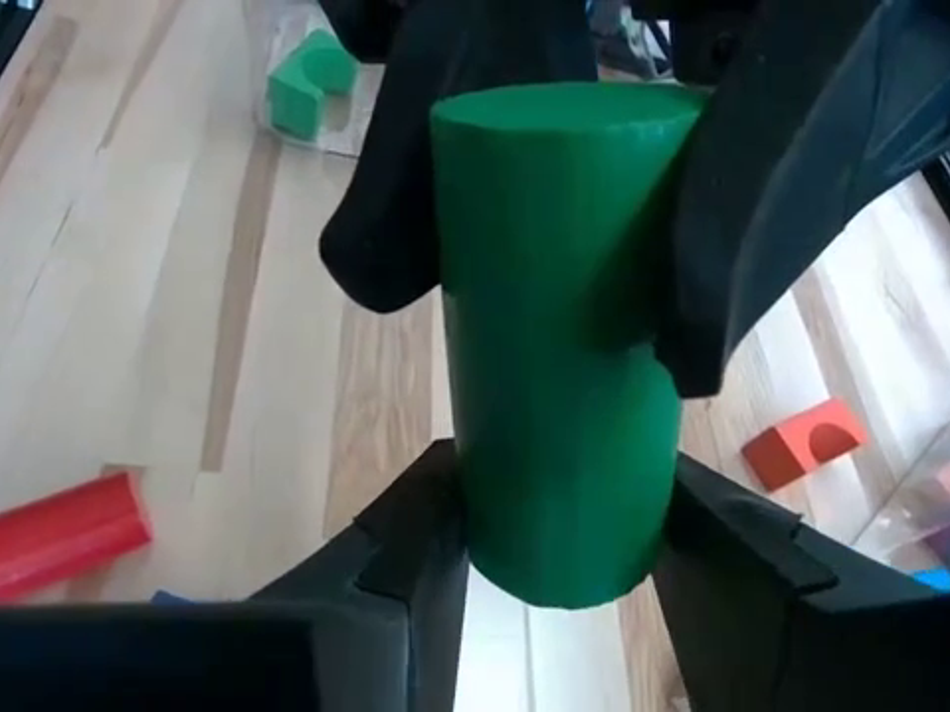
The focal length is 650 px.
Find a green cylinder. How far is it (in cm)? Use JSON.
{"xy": [555, 151], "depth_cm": 5.6}
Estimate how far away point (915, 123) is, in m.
0.078
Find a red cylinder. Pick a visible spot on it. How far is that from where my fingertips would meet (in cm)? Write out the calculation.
Where the fingertips would meet: pixel (561, 469), depth ≈ 10.9 cm
Red cylinder: pixel (66, 533), depth ≈ 21.1 cm
Ahead = object depth − fingertip depth = 21.1 − 10.9 = 10.2 cm
Right of the fingertips ≈ -15.3 cm
Down from the fingertips ≈ 3.9 cm
Total distance = √(ahead² + right² + down²) = √(10.2² + (-15.3)² + 3.9²) = 18.8 cm
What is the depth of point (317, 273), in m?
0.331
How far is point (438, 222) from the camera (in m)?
0.069
